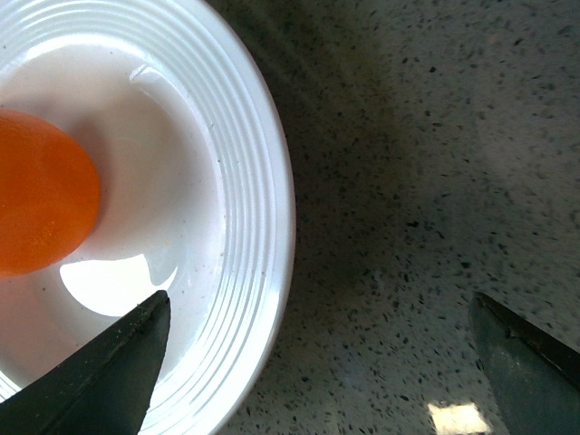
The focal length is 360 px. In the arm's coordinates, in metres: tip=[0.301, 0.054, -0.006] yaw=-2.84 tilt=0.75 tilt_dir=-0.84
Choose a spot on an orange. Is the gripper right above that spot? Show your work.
Orange: pixel (49, 177)
Going straight down, the gripper lands at: (352, 294)
Gap right in the image: about -0.111 m
Gap up in the image: about 0.045 m
Image right, in the arm's axes = (cos(yaw), sin(yaw)) = (cos(-2.84), sin(-2.84)) = (-0.955, -0.297)
Image up, in the arm's axes = (-sin(yaw), cos(yaw)) = (0.297, -0.955)
Move = gap right * image right + gap up * image up = -0.111 * (-0.955, -0.297) + 0.045 * (0.297, -0.955) = (0.119, -0.010) m
Target = tip + move = (0.301, 0.054) + (0.119, -0.010) = (0.420, 0.044) m
Length of the move = sqrt(0.119^2 + (-0.010)^2) = 0.119 m
Lined up (within 0.02 m)? 0.119 >= 0.02, so no
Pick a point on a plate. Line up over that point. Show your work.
Plate: pixel (151, 82)
Going straight down, the gripper lands at: (352, 294)
Gap right in the image: about -0.078 m
Gap up in the image: about 0.088 m
Image right, in the arm's axes = (cos(yaw), sin(yaw)) = (cos(-2.84), sin(-2.84)) = (-0.955, -0.297)
Image up, in the arm's axes = (-sin(yaw), cos(yaw)) = (0.297, -0.955)
Move = gap right * image right + gap up * image up = -0.078 * (-0.955, -0.297) + 0.088 * (0.297, -0.955) = (0.101, -0.061) m
Target = tip + move = (0.301, 0.054) + (0.101, -0.061) = (0.402, -0.007) m
Length of the move = sqrt(0.101^2 + (-0.061)^2) = 0.118 m
Lined up before the move (within 0.02 m)? 0.118 >= 0.02, so no
